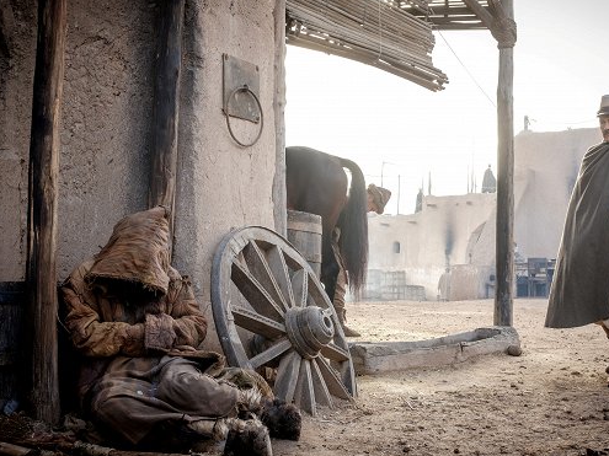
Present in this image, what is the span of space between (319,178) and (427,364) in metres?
2.08

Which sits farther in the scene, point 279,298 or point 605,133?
point 605,133

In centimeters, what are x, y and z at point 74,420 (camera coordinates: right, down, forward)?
(-94, 80, 268)

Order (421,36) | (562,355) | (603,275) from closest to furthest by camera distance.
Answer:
1. (603,275)
2. (562,355)
3. (421,36)

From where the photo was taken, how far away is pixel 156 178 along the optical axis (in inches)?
140

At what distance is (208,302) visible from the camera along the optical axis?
3730mm

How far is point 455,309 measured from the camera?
38.2 feet

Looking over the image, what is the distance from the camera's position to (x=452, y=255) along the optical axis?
98.0 ft

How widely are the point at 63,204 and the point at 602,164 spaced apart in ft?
12.1

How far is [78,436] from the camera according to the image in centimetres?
257

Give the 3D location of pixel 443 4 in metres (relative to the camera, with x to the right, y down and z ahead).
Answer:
(1.58, -2.54, 7.21)

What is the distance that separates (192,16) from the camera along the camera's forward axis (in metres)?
3.79

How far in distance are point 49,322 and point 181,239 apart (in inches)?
41.6

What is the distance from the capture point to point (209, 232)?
3755 mm

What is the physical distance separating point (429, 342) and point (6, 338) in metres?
3.44

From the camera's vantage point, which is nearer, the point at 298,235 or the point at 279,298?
the point at 279,298

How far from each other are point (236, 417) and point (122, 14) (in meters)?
2.35

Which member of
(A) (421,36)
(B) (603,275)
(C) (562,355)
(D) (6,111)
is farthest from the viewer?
(A) (421,36)

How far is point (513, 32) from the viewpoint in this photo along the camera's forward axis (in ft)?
22.3

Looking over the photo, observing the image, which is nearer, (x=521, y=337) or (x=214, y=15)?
(x=214, y=15)

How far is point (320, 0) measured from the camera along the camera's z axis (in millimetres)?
5672

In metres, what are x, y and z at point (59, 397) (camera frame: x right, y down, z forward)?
(-1.05, 0.73, 2.79)
